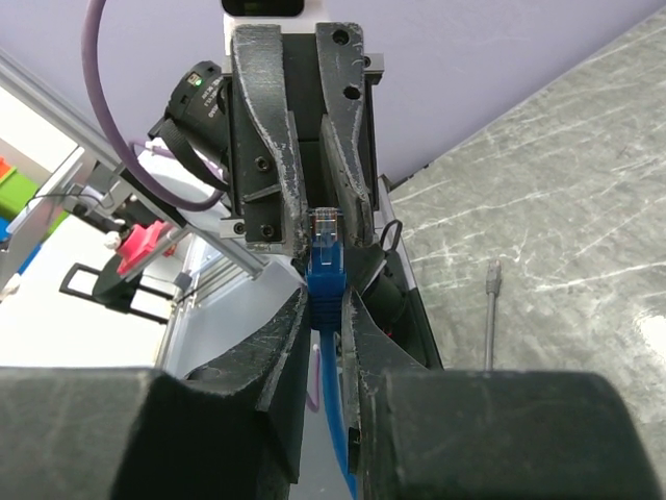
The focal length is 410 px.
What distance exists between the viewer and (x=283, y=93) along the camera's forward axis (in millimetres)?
165

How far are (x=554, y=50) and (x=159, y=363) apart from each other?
908 millimetres

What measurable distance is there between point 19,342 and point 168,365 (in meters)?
1.69

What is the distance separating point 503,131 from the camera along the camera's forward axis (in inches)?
23.41

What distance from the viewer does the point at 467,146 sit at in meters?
0.63

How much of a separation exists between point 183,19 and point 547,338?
23.01 inches

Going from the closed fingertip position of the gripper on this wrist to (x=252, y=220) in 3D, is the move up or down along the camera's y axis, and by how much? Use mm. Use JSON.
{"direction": "up", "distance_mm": 30}

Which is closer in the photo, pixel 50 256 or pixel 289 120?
pixel 289 120

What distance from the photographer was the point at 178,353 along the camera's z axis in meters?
0.82

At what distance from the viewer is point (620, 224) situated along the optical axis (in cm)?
39.6

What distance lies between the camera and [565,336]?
1.199 feet

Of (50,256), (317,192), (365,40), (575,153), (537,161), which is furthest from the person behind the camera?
(50,256)

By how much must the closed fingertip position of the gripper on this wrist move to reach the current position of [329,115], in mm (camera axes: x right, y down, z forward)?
(1, -69, 7)

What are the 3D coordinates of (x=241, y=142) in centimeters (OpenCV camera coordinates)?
(-4.5, -4.8, 18.5)

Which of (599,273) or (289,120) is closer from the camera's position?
(289,120)

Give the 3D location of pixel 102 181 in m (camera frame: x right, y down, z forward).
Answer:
(-0.474, -0.131, 0.807)

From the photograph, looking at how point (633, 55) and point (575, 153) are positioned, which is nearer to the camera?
point (575, 153)

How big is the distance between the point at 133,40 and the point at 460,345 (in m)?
0.58

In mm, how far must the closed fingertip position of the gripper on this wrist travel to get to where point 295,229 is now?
40

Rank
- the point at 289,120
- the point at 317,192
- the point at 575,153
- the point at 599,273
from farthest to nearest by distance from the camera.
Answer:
the point at 575,153
the point at 599,273
the point at 317,192
the point at 289,120

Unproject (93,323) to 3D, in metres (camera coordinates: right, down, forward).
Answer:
(-1.288, 0.392, 2.110)

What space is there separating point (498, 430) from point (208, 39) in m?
0.64

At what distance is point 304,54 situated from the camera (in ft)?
0.62

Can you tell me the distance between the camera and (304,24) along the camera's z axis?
20.1cm

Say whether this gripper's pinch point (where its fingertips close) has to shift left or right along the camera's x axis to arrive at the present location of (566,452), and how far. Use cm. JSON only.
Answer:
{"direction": "right", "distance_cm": 2.2}

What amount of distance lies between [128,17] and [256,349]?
0.62m

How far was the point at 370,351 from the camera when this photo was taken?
88 mm
